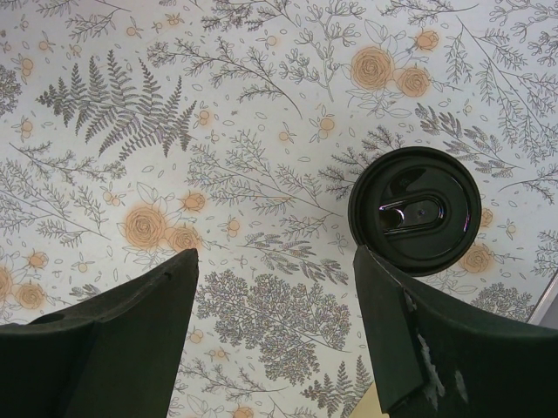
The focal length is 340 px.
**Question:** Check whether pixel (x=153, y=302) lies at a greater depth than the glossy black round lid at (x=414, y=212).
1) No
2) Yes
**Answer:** 1

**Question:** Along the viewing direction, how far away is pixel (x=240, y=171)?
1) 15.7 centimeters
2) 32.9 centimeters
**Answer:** 2

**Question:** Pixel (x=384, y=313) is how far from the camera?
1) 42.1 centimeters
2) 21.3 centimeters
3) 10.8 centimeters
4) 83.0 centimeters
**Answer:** 3

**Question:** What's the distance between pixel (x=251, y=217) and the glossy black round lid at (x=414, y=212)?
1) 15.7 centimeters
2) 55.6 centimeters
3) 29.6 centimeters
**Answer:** 1

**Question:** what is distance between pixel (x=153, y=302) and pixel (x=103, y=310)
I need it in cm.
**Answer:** 1.8 centimeters

